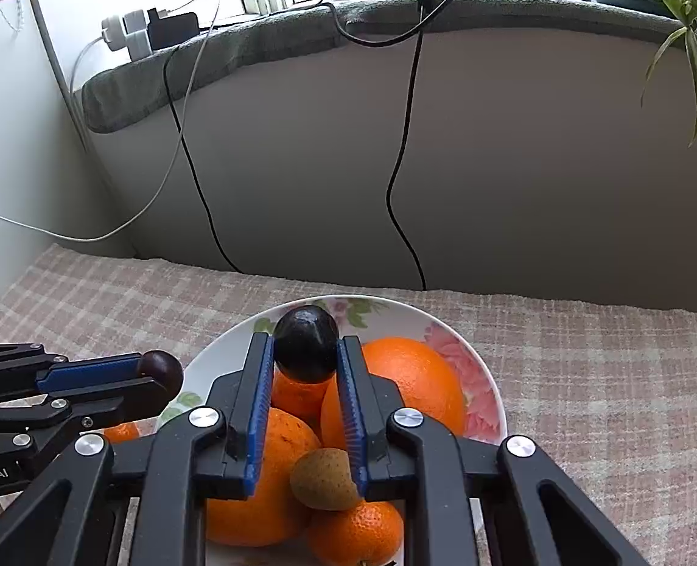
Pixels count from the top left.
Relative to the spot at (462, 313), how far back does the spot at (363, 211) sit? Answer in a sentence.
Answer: The depth gap between the spot at (462, 313) and the farther spot at (363, 211) is 0.131 m.
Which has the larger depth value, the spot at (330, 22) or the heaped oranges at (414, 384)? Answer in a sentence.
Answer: Comparing the spot at (330, 22) with the heaped oranges at (414, 384), the object at greater depth is the spot at (330, 22).
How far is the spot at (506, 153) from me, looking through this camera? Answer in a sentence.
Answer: The spot at (506, 153) lies at roughly 0.301 m from the camera.
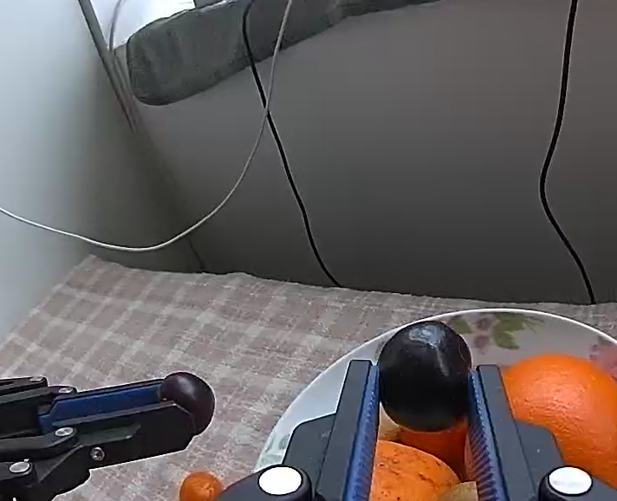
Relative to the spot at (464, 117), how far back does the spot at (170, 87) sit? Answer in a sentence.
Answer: The depth gap between the spot at (464, 117) and the farther spot at (170, 87) is 0.164 m.
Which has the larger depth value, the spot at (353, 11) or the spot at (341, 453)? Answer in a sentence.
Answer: Comparing the spot at (353, 11) with the spot at (341, 453), the object at greater depth is the spot at (353, 11).
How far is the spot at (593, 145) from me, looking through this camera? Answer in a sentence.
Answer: The spot at (593, 145) lies at roughly 0.329 m from the camera.
